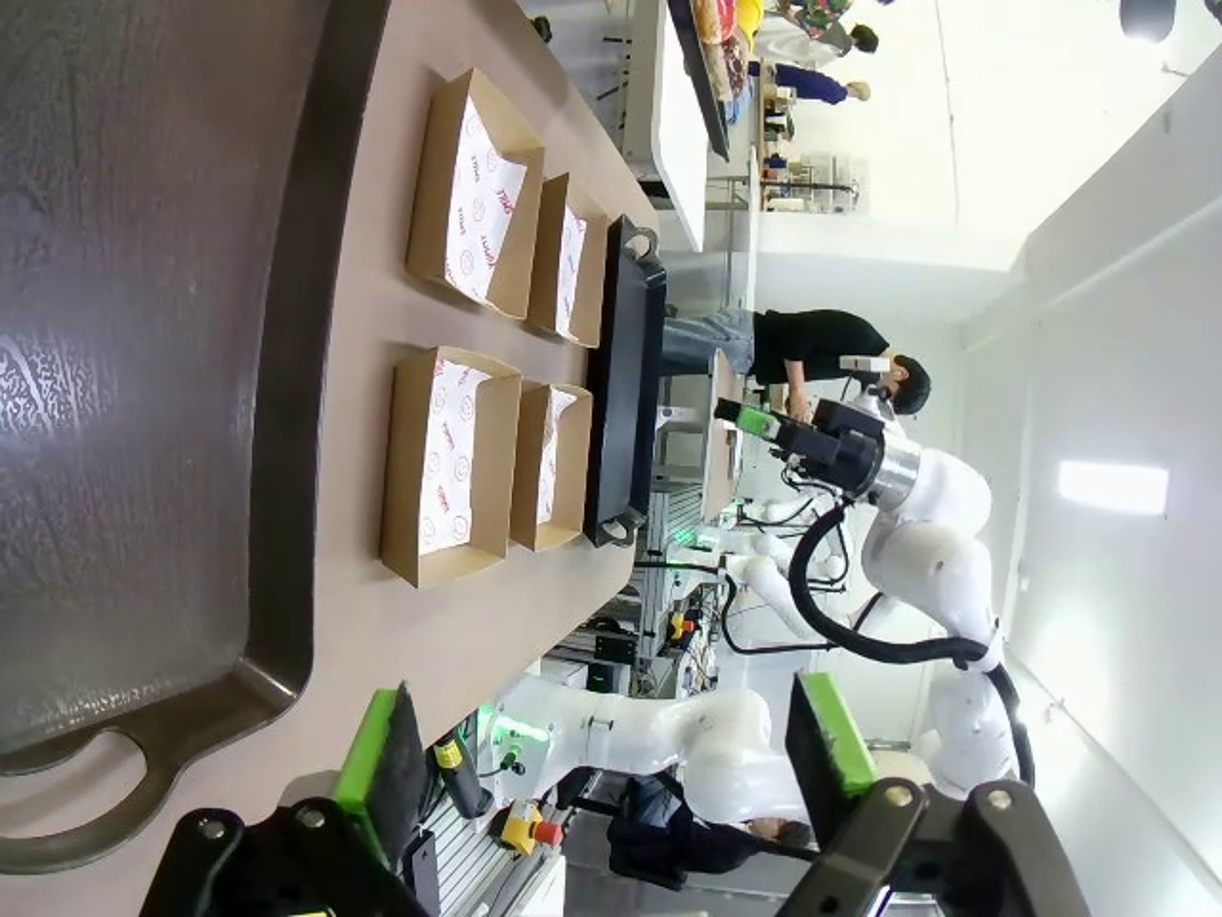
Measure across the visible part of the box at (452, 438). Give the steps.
True size ≈ 15.6 cm
Edge pixels: (441, 581), (459, 350)
Size in the image = √((459 - 441)² + (581 - 350)²) = 232 px
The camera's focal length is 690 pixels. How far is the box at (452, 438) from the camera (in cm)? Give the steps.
Depth = focal length · true size / size in the image = 690 · 15.6 / 232 = 46.4 cm
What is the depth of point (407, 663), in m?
0.436
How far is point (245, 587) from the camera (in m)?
0.282
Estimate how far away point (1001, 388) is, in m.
3.921
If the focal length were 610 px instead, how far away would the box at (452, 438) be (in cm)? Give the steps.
Depth = focal length · true size / size in the image = 610 · 15.6 / 232 = 41.0 cm
